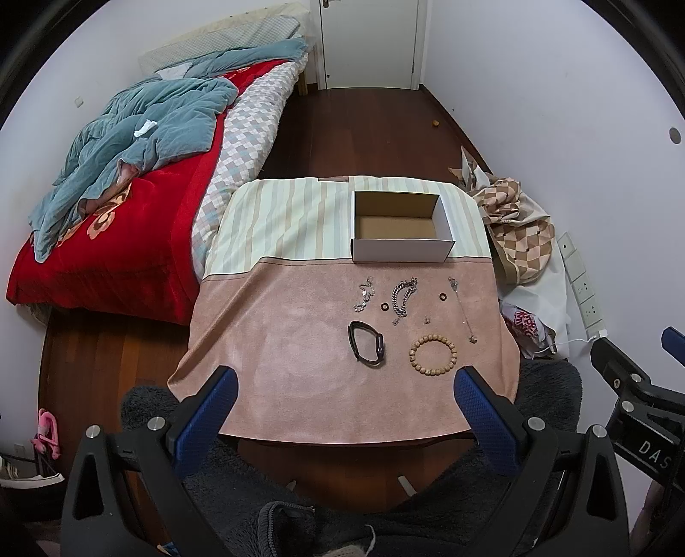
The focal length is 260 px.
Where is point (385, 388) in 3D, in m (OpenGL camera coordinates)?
(0.063, -0.150, -0.381)

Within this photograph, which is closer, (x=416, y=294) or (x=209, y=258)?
(x=416, y=294)

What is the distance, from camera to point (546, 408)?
0.276 meters

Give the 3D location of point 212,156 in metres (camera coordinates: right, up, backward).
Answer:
(-0.377, 0.384, -0.612)

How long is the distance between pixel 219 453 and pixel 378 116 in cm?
199.6

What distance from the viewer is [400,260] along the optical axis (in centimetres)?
47.7

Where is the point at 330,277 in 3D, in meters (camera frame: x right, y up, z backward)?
(-0.025, 0.024, -0.470)

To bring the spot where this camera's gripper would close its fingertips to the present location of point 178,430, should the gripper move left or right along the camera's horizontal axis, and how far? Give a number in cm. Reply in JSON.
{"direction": "left", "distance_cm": 5.4}

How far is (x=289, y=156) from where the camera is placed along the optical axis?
1.343 meters

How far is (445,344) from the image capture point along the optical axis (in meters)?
0.408

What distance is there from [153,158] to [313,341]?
77.4cm

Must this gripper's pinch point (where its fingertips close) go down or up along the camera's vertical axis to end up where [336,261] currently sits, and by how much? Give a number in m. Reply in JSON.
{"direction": "up", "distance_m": 0.089}

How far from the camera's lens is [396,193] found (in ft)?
1.560

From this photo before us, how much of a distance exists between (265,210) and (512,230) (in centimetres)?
84.0

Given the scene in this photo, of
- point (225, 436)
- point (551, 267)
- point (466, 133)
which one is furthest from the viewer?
point (466, 133)

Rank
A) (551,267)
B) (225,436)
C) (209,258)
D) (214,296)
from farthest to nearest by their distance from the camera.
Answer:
(551,267) → (209,258) → (214,296) → (225,436)

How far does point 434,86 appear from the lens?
5.169ft

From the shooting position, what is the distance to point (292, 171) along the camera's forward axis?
1.275 metres

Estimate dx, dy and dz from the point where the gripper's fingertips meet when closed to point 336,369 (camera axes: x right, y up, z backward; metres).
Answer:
(-0.012, -0.087, -0.267)

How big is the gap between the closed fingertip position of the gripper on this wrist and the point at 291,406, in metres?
0.291

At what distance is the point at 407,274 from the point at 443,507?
0.398 metres

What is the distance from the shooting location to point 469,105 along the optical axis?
1194mm

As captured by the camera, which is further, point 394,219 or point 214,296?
point 394,219

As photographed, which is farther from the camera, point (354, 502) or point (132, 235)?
point (354, 502)

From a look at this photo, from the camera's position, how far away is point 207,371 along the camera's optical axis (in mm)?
392

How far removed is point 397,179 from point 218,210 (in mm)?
431

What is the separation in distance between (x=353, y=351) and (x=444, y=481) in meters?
0.256
